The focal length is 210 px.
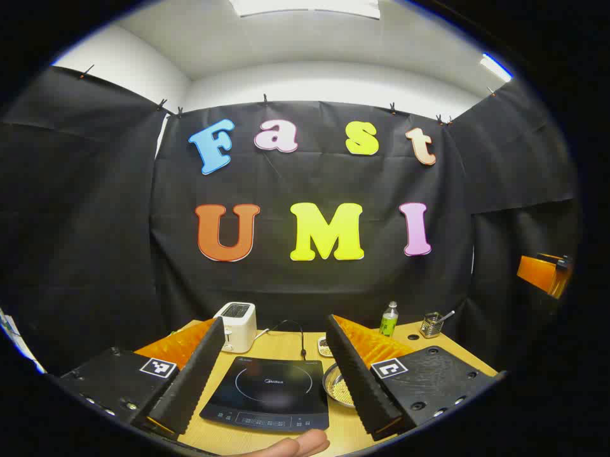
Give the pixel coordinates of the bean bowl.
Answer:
(339, 385)

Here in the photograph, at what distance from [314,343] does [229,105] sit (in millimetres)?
1473

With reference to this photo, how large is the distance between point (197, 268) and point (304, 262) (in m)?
0.511

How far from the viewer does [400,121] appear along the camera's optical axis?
3.294ft

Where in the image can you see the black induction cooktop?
(267, 394)

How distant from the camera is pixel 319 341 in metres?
0.674

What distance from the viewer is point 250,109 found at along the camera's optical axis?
961 mm

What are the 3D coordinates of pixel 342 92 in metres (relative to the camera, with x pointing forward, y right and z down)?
(1.243, 0.334, -1.214)

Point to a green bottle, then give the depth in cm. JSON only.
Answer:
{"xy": [387, 319], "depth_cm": 61.1}

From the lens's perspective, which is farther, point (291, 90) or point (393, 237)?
point (291, 90)

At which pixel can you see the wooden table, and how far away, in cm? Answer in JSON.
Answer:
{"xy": [283, 348], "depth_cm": 63.1}

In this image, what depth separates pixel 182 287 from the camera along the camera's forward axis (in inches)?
32.83

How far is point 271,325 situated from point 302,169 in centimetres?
87.6

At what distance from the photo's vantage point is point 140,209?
0.742m

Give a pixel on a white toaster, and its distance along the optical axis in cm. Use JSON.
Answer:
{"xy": [236, 325], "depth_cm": 55.0}

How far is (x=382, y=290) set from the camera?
90.4 centimetres

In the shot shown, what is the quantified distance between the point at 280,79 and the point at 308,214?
5.090 feet

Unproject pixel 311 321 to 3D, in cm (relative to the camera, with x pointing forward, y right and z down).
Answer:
(88.2, 4.0, 50.5)

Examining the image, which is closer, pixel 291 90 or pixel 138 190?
pixel 138 190

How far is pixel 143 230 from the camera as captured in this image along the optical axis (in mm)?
753

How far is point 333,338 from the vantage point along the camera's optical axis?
125 millimetres

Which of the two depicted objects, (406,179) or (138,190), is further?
(406,179)
